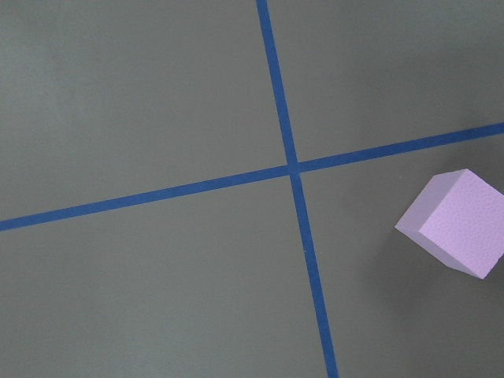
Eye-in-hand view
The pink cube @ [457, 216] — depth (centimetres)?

28.1

